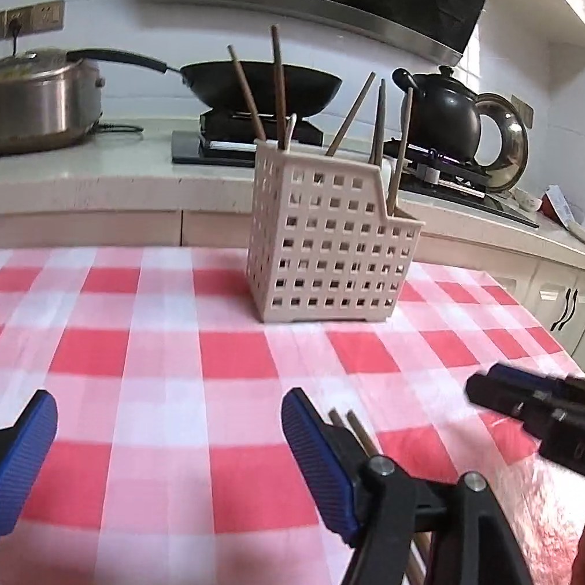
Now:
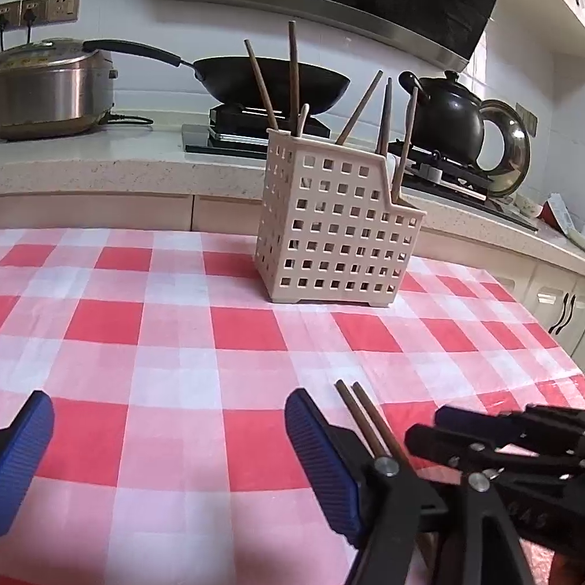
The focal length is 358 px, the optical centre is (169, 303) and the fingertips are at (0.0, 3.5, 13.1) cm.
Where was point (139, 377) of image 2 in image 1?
[125, 412]
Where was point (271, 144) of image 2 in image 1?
[258, 157]
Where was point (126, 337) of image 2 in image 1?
[112, 368]
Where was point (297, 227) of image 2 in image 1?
[287, 245]
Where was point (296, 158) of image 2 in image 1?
[284, 173]
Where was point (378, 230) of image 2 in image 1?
[374, 245]
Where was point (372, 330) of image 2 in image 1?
[369, 348]
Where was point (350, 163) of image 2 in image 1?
[342, 176]
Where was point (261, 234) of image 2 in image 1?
[252, 250]
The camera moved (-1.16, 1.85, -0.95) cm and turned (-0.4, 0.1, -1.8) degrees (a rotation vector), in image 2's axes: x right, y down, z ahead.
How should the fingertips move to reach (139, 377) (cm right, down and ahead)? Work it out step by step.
Match in image 1: (125, 412)
Lens distortion: too large to triangulate
Depth ≈ 22.7 cm
Right of the camera = (x − centre x) × depth / focal length = (139 − 169) × 22.7 / 358 = -1.9 cm
Down from the camera = (y − centre y) × depth / focal length = (377 − 303) × 22.7 / 358 = 4.7 cm
Offset = (right, down, depth) − fingertips = (-1.9, 4.7, 22.7) − (0.0, 3.5, 13.1) = (-1.9, 1.2, 9.6) cm
Would the fingertips close on that exact spot? no
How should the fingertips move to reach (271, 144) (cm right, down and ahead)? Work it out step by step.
Match in image 1: (258, 157)
Lens distortion: too large to triangulate
Depth ≈ 29.1 cm
Right of the camera ≈ 9.2 cm
Down from the camera ≈ -14.4 cm
Offset = (right, down, depth) − fingertips = (9.2, -14.4, 29.1) − (0.0, 3.5, 13.1) = (9.2, -17.9, 16.0) cm
Would the fingertips close on that exact spot? no
